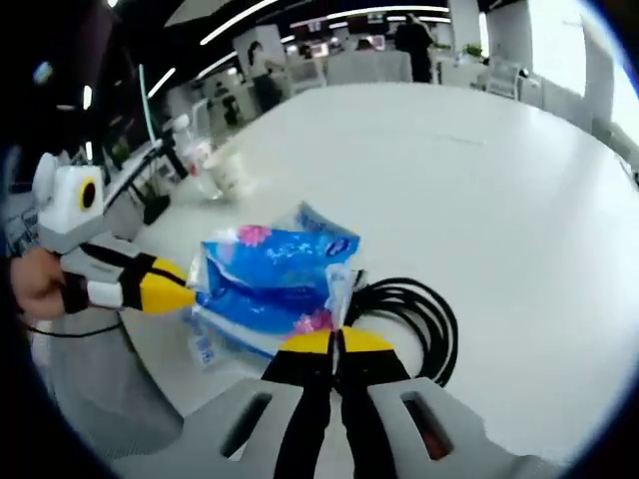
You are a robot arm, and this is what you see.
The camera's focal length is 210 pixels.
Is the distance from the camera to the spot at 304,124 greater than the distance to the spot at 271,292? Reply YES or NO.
YES.
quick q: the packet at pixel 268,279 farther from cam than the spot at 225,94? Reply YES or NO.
NO.
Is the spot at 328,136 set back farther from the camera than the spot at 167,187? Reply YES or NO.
NO.
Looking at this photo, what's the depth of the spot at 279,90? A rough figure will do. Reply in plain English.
Roughly 2.79 m from the viewpoint.
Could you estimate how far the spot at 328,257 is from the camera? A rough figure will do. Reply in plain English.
Depth: 0.15 m.
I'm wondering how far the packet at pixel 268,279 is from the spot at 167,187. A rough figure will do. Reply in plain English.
Close to 1.53 m.
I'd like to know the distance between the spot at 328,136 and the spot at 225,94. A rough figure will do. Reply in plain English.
The distance is about 4.50 m.
